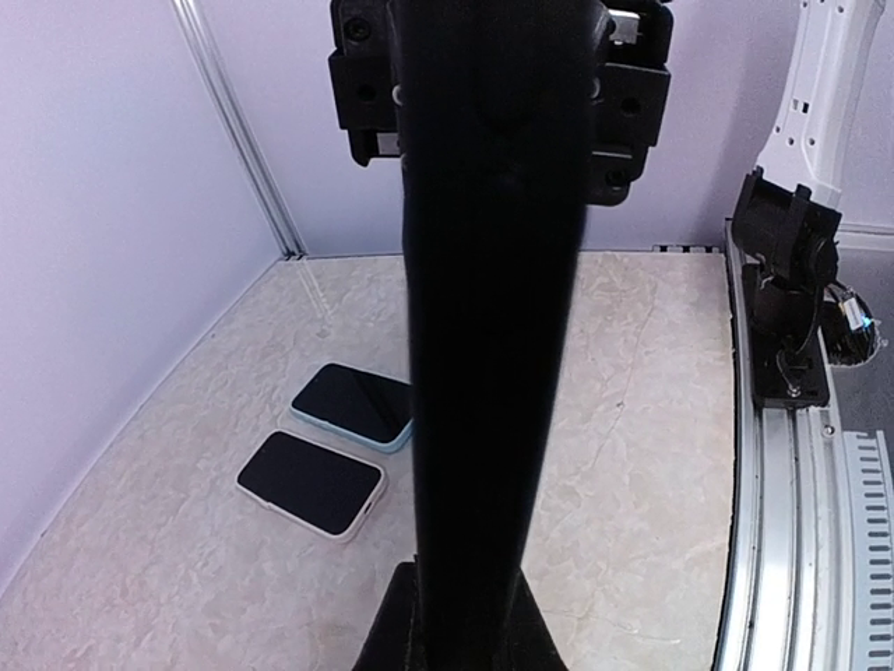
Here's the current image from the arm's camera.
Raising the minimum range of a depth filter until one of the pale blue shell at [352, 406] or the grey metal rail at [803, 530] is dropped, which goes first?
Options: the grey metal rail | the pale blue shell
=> the grey metal rail
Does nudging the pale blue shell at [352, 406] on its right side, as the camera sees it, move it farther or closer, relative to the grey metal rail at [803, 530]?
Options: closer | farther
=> farther
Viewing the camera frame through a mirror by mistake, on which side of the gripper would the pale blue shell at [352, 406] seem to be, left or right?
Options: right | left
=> right
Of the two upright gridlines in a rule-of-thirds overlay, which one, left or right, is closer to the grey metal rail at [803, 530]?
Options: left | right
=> right
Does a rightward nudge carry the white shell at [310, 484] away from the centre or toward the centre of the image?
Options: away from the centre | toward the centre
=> toward the centre
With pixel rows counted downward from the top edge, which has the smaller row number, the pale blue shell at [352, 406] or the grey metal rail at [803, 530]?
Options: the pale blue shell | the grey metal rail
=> the pale blue shell
